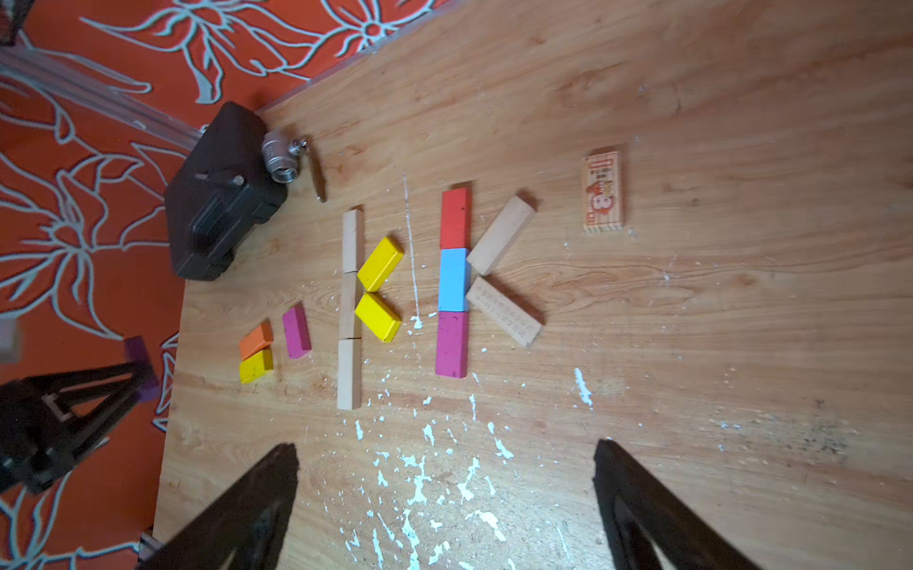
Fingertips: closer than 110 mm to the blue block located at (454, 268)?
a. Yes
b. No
b
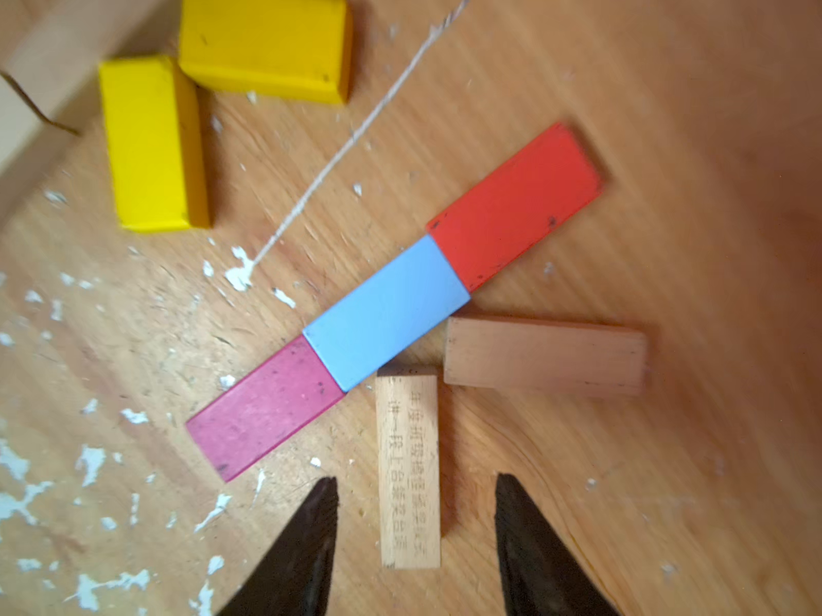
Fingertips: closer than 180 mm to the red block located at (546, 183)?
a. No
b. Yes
b
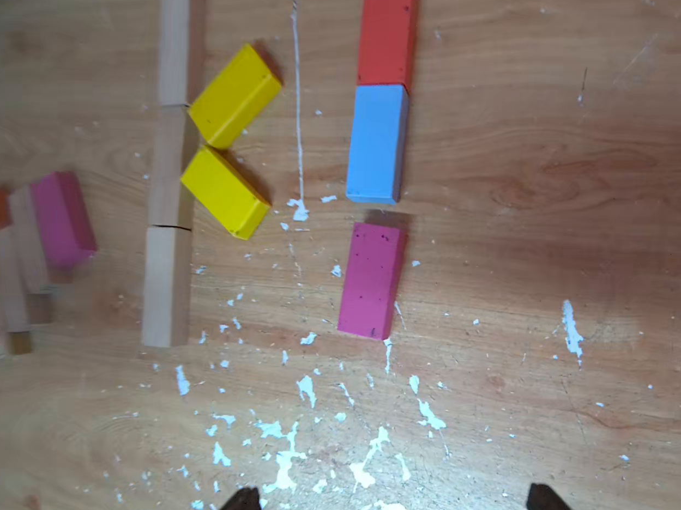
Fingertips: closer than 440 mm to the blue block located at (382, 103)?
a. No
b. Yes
b
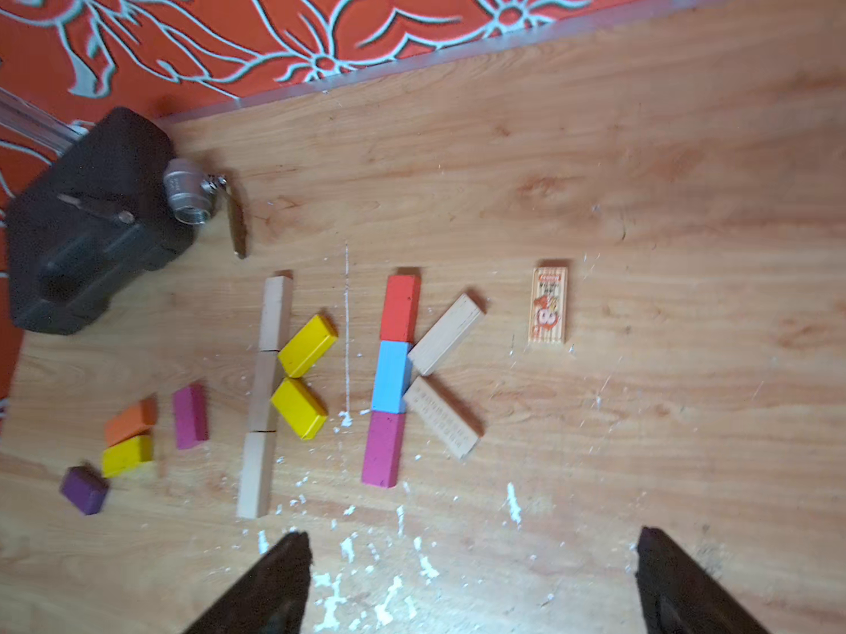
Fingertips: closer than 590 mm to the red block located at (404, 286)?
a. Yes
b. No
a
